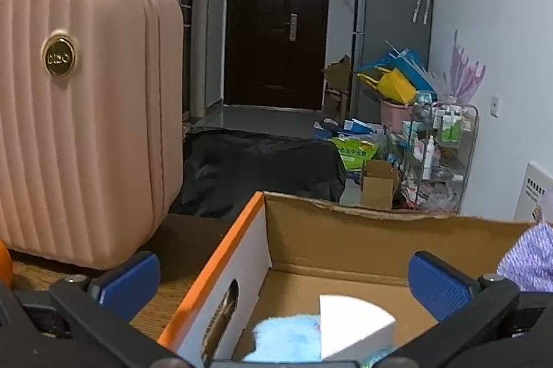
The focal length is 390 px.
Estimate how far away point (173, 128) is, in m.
0.339
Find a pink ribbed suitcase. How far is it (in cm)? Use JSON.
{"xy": [38, 87], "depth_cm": 22.7}
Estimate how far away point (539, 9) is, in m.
1.113
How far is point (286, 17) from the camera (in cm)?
430.2
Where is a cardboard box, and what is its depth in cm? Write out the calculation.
Position in the image: (379, 183)
Edge pixels: (361, 182), (396, 187)
Apparent size = √((396 - 361)² + (187 - 182)²) = 35 px
Real size ≈ 18.0 cm
Depth = focal length × real size / apparent size = 390 × 18.0 / 35 = 200.6 cm
